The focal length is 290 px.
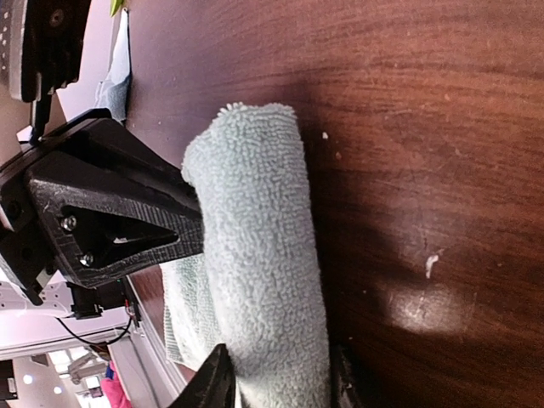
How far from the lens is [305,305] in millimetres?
77

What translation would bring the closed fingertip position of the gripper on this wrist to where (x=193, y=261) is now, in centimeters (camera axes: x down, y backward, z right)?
(-2.6, -4.0, -4.1)

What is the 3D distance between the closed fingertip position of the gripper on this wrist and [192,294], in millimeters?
61

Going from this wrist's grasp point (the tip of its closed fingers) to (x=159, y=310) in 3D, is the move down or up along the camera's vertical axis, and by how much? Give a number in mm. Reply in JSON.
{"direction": "down", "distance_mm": 82}

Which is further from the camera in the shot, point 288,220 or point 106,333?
point 106,333

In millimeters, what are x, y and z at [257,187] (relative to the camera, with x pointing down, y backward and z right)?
(-4, -75, -5)

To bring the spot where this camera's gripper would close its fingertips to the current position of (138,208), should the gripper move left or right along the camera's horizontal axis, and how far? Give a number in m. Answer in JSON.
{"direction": "left", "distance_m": 0.051}

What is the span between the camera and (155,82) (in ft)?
0.74

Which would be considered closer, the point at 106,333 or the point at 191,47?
the point at 191,47

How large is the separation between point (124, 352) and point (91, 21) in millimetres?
926

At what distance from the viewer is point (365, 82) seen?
0.239ft

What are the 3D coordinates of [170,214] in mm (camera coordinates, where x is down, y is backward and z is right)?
(4, -99, -38)

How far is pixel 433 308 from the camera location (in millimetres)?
64

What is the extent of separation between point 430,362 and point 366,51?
0.292 feet

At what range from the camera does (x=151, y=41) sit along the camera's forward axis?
0.24m

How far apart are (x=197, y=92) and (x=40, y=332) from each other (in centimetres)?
93.3

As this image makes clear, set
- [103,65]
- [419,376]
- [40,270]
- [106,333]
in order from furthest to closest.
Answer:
[106,333], [103,65], [40,270], [419,376]

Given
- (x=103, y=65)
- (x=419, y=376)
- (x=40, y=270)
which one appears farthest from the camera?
(x=103, y=65)

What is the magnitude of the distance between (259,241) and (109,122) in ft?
0.34

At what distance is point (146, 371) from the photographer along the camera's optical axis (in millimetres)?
667

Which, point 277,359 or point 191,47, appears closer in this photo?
point 277,359

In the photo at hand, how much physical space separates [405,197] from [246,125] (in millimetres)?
46

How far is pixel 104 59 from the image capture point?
1.909ft

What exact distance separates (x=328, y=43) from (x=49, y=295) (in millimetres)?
576

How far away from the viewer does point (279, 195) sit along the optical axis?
7.6cm

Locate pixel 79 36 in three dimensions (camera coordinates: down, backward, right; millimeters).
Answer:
(-71, -89, -84)

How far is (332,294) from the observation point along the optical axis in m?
0.09
